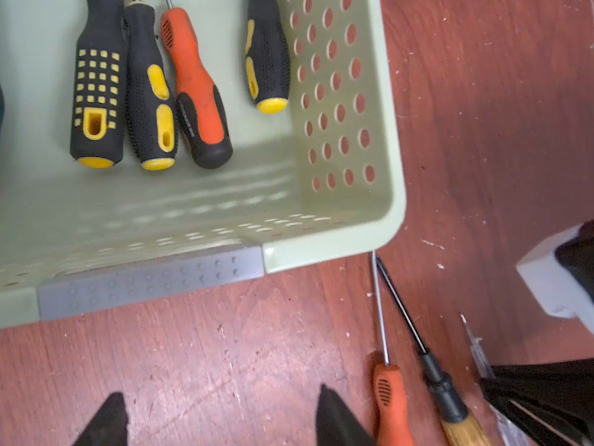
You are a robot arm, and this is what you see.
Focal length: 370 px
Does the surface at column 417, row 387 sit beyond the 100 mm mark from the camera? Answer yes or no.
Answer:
Yes
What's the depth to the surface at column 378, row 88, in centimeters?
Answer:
Approx. 16.3 cm
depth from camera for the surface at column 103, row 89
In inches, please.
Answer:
Approx. 6.5 in
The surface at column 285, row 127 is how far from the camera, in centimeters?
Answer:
Approx. 23.0 cm
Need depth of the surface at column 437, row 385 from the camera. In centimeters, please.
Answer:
Approx. 26.6 cm
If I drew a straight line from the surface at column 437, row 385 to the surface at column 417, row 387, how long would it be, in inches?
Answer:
Approx. 0.5 in
